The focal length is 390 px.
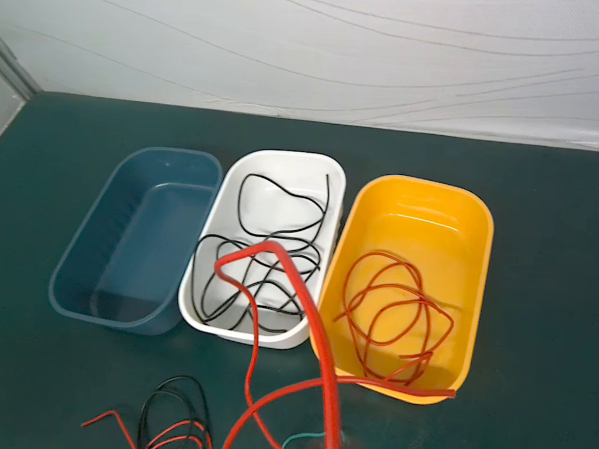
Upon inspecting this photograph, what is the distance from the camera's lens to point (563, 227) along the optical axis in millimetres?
481

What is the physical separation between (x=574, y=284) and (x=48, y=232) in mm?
736

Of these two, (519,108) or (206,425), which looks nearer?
(206,425)

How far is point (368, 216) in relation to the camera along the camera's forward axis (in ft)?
1.684

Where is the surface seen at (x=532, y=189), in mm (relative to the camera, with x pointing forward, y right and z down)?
(519, 323, -44)

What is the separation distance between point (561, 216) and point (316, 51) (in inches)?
15.76

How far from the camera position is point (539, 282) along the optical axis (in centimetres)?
45.0

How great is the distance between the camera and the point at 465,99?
1.869ft

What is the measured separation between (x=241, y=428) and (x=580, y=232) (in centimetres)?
46.8

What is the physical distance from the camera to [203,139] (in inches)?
27.11

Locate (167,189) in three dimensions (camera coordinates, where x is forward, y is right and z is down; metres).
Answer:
(0.629, -0.200, -0.049)

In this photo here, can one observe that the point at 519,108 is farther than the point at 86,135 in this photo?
No

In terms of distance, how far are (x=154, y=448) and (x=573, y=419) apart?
44.0cm

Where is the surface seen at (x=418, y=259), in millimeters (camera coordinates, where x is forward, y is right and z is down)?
(491, 155, 43)

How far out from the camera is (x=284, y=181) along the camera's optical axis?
1.888 ft

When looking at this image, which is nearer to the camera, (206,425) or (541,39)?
(206,425)

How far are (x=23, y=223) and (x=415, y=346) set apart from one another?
0.617m

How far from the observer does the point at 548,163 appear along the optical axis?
535 millimetres

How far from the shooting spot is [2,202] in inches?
27.16

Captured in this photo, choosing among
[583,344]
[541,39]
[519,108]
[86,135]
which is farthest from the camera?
[86,135]

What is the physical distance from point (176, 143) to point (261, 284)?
31.4 cm

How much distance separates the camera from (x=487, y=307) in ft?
1.466

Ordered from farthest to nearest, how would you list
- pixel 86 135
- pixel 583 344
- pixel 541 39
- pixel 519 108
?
pixel 86 135, pixel 519 108, pixel 541 39, pixel 583 344
